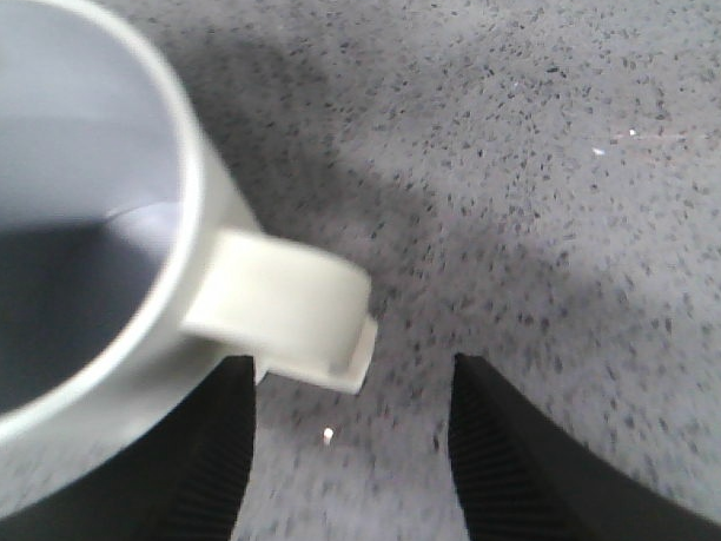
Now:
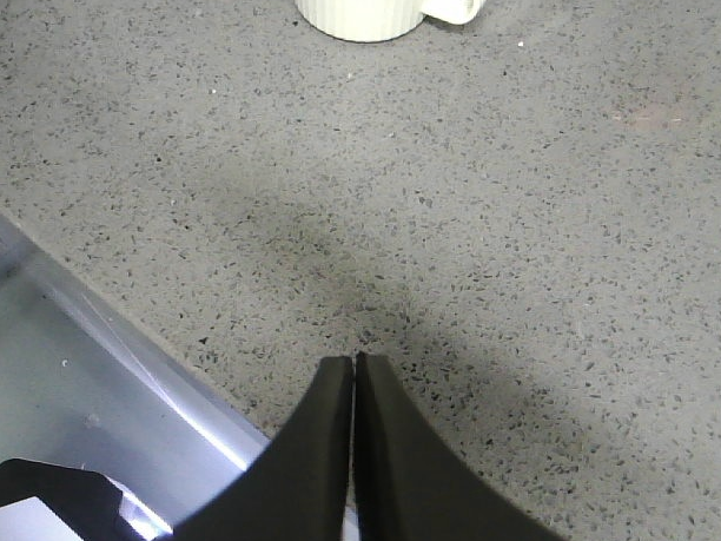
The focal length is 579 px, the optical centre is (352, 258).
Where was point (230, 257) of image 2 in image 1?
out of view
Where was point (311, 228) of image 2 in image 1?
out of view
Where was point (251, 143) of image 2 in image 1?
out of view
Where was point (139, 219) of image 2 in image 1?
out of view
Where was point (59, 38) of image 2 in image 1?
out of view
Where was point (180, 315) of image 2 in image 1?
out of view
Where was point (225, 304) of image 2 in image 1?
out of view
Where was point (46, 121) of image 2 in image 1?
out of view
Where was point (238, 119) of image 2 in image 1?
out of view
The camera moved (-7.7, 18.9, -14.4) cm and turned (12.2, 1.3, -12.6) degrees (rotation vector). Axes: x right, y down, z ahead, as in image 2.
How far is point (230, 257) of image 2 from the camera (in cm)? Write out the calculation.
In image 1: out of view, so can't triangulate
Depth by eye ≈ 24.3 cm
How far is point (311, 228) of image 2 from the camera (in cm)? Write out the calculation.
In image 1: out of view, so can't triangulate
Depth by eye ≈ 25.1 cm
